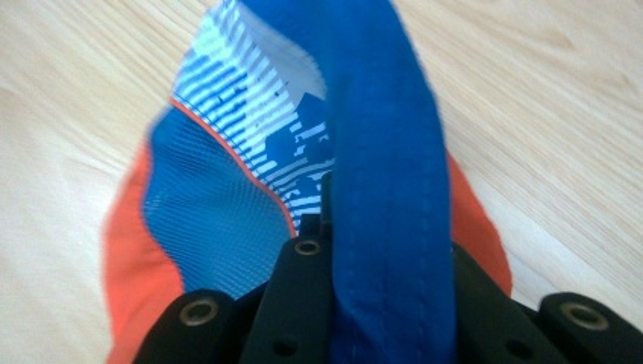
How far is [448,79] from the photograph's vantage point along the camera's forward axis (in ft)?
0.575

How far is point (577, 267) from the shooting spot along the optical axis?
0.505 ft

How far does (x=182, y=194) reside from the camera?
0.150 metres

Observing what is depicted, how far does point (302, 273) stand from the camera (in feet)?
0.235

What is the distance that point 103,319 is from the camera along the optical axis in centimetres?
14.7

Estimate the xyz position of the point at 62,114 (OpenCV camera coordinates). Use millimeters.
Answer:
(-134, -36, 171)

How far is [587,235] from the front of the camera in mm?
157

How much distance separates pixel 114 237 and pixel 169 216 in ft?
0.097

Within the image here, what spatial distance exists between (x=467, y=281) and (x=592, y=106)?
16.4 centimetres

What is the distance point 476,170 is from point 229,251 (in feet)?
0.409

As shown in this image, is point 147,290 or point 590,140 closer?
point 147,290

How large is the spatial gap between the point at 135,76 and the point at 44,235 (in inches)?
3.58

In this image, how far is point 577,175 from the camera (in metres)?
0.163

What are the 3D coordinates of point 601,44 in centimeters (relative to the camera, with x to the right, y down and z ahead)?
(15.5, -7.6, 18.0)

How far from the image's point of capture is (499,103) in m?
0.172

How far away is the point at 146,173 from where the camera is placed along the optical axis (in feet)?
0.529

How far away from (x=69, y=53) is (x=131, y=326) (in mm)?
150

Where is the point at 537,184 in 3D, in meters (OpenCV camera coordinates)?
(0.108, 0.001, 0.163)

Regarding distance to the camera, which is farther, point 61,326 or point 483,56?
point 483,56

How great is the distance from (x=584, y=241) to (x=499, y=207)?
0.140 ft

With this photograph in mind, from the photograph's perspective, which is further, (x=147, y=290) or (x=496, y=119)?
(x=496, y=119)
